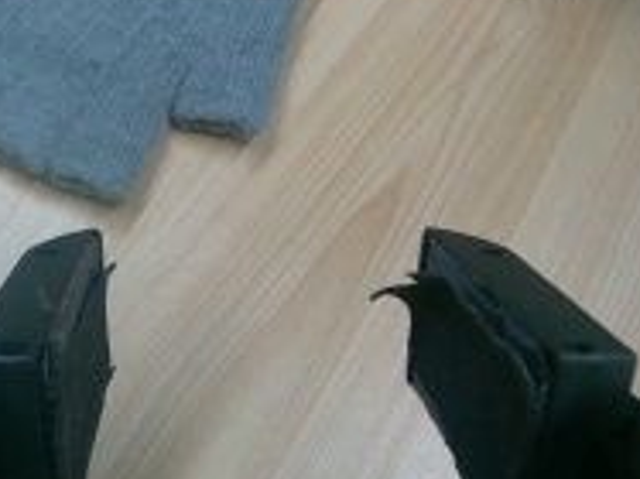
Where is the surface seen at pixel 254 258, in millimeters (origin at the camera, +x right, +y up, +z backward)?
(-19, -6, -216)

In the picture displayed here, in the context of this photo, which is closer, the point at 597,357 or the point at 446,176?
the point at 597,357

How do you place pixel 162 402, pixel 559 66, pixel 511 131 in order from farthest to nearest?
pixel 559 66, pixel 511 131, pixel 162 402

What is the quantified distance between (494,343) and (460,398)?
0.041 feet

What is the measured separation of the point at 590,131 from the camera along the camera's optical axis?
0.27 meters

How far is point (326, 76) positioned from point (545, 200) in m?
0.08

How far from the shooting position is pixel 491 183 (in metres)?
0.25

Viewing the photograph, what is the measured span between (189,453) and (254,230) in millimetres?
69

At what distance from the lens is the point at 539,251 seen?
0.24 meters

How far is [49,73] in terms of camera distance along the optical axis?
220mm

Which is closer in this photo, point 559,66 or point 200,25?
point 200,25

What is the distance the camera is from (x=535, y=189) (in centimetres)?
25.5

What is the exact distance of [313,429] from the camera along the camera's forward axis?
196 millimetres

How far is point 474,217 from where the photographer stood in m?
0.24

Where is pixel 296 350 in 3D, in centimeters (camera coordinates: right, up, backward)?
(-0.7, -3.1, -20.5)

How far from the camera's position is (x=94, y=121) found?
0.700 ft

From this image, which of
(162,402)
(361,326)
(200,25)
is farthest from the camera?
(200,25)

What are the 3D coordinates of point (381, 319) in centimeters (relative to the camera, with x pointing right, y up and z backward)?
(1.7, -2.3, -21.7)

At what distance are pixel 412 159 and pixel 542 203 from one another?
0.04 metres

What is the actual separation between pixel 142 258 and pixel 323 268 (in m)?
0.05

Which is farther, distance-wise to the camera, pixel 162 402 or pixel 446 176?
pixel 446 176

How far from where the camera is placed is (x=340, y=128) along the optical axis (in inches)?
9.71

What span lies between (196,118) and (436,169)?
0.08 metres
